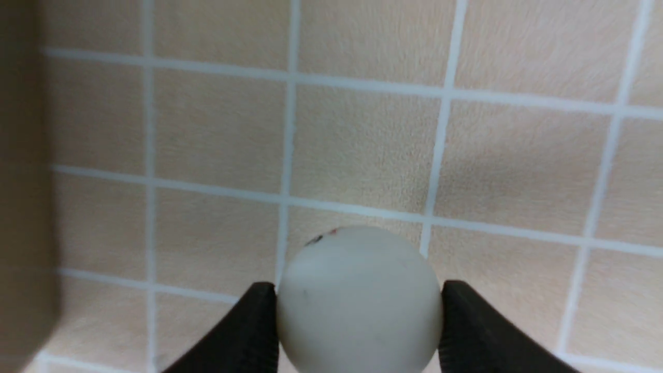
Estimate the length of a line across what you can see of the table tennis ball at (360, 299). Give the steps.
Actual size ≈ 3.6 cm
Opposite edges: (277, 299), (441, 299)
Size in pixels = 441 - 277 = 164 px
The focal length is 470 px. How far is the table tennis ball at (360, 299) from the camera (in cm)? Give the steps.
Distance from the camera = focal length × actual size / size in pixels = 470 × 3.6 / 164 = 10.3 cm
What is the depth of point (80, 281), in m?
0.17
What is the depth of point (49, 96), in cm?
15.4
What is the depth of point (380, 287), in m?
0.10
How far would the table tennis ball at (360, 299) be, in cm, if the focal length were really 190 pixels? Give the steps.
Distance from the camera = focal length × actual size / size in pixels = 190 × 3.6 / 164 = 4.2 cm
